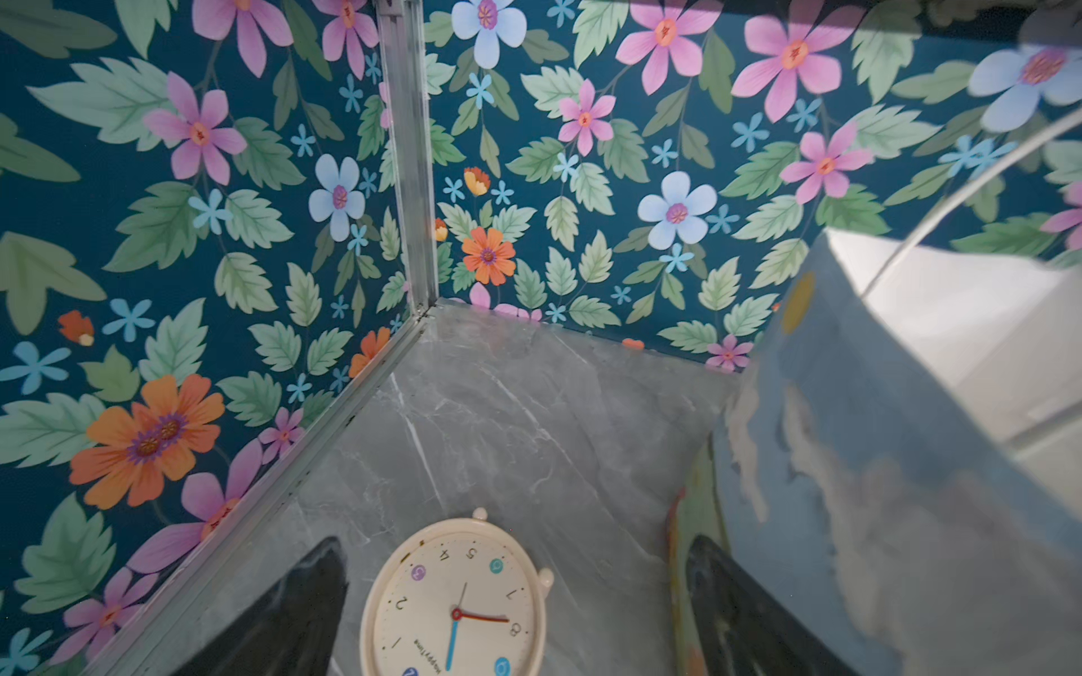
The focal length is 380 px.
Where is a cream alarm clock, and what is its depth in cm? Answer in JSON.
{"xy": [452, 618], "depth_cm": 25.6}
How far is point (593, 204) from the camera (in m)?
0.495
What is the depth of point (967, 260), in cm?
18.3
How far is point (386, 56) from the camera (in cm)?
44.6
